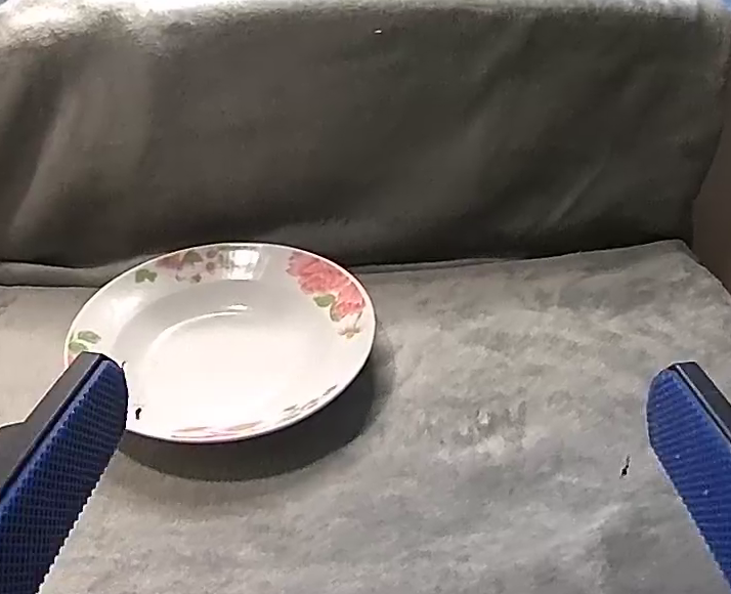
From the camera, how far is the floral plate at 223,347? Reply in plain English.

From the look of it, the floral plate at 223,347 is 0.378 m from the camera.

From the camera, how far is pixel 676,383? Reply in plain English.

From the look of it, pixel 676,383 is 0.101 m from the camera.

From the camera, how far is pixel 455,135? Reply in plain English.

From the look of it, pixel 455,135 is 0.413 m from the camera.

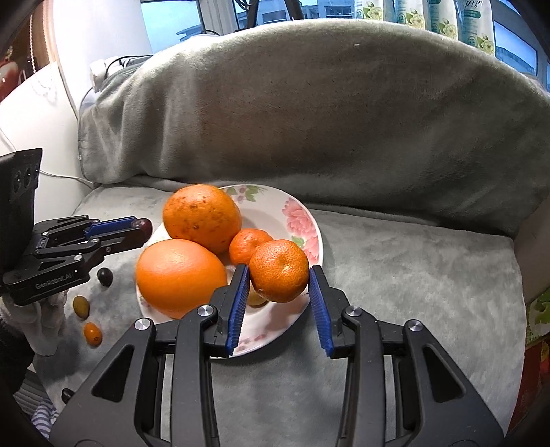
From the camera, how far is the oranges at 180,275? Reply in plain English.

From the look of it, the oranges at 180,275 are 0.129 m from the camera.

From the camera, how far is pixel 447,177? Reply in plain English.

From the look of it, pixel 447,177 is 0.153 m from the camera.

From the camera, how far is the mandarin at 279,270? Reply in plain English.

From the look of it, the mandarin at 279,270 is 0.110 m from the camera.

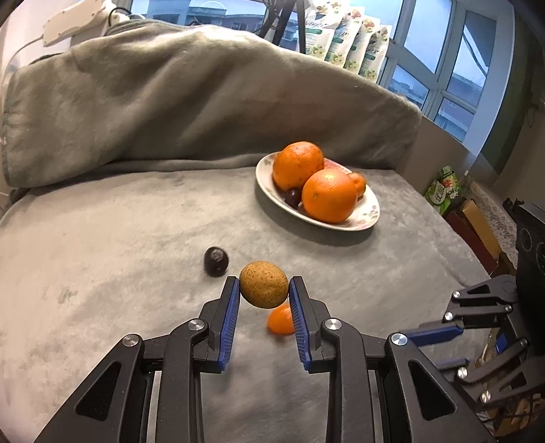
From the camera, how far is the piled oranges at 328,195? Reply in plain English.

From the look of it, the piled oranges at 328,195 are 0.228 m from the camera.

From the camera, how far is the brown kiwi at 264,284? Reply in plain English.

From the look of it, the brown kiwi at 264,284 is 0.114 m from the camera.

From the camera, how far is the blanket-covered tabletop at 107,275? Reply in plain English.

From the look of it, the blanket-covered tabletop at 107,275 is 0.151 m from the camera.

